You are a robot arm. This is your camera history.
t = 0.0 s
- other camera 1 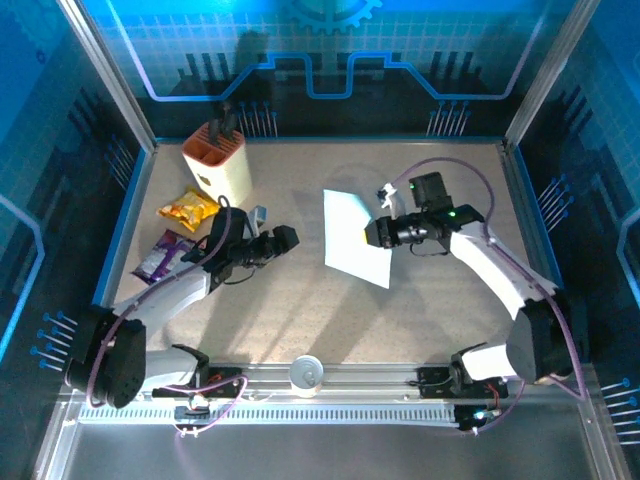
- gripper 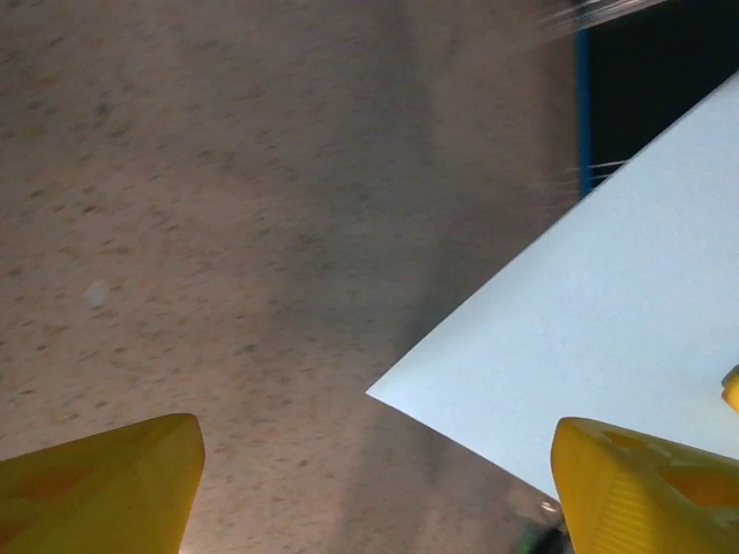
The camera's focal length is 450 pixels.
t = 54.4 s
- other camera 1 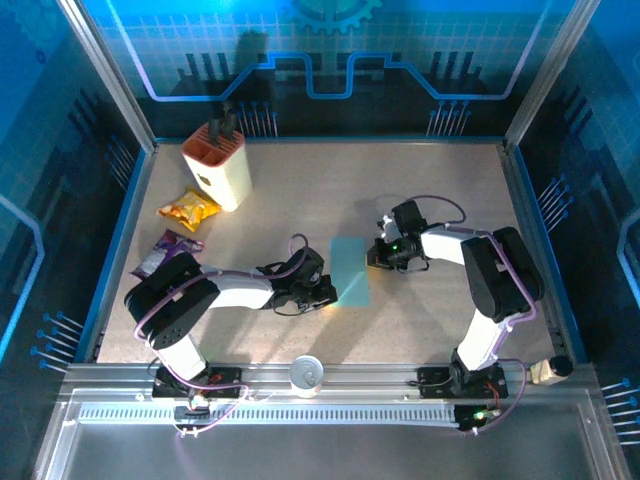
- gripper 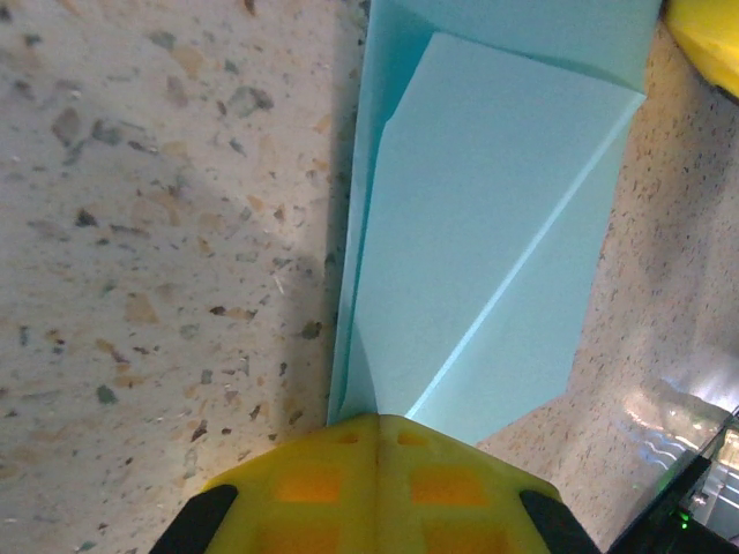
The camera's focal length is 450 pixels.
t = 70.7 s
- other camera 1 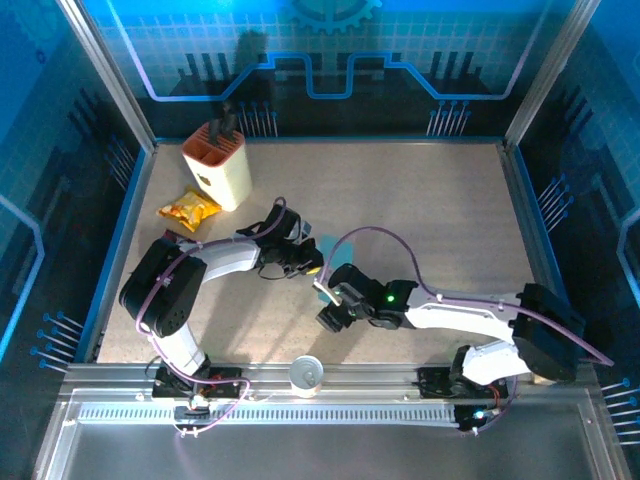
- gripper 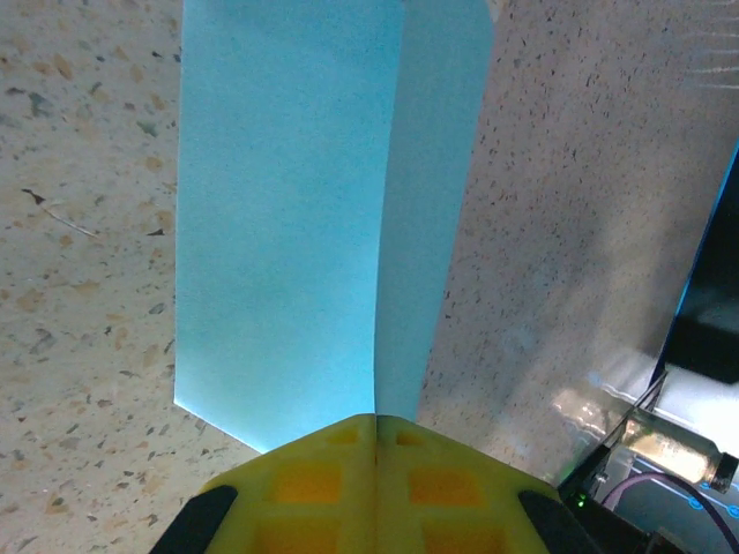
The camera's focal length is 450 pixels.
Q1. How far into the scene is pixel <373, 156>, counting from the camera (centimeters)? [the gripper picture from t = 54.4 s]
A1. The camera is 7.2 centimeters from pixel <373, 156>.

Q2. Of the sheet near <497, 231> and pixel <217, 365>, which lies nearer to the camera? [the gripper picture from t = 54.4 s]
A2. Pixel <217, 365> is in front.

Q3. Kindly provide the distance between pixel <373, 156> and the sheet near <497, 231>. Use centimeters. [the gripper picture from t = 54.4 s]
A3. Approximately 4.0 centimeters.

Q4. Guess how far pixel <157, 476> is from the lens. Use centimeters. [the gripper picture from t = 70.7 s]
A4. Pixel <157, 476> sits about 11.1 centimeters away.

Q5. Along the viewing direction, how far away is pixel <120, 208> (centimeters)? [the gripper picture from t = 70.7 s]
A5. It's 8.6 centimeters away.

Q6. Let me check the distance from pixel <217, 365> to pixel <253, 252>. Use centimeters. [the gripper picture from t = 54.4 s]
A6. It's about 1.8 centimeters.

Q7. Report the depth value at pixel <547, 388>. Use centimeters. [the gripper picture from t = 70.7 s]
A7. Looks like 29.7 centimeters.

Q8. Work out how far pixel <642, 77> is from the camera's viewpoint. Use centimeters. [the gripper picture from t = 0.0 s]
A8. Its depth is about 69.3 centimeters.

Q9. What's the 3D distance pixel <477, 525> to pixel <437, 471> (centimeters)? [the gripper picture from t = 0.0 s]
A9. I get 9.6 centimeters.

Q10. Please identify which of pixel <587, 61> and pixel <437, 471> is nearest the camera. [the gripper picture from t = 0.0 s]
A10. Pixel <437, 471> is closer.

